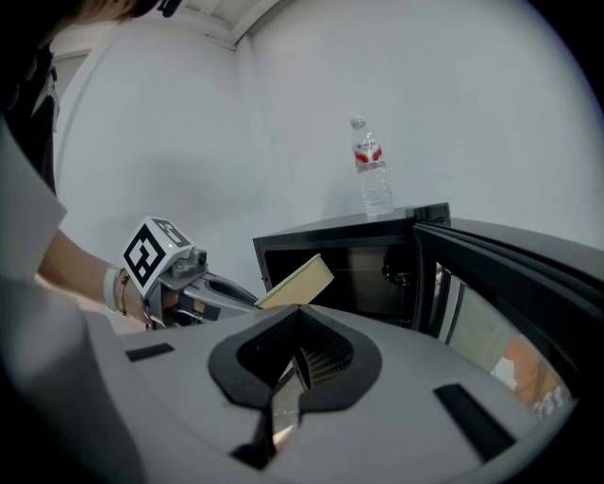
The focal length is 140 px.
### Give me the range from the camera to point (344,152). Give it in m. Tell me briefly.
Looks like 0.502 m.

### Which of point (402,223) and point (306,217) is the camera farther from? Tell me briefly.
Point (306,217) is the more distant one.

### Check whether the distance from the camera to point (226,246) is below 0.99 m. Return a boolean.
True

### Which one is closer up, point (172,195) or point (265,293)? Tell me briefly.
The nearer one is point (172,195).

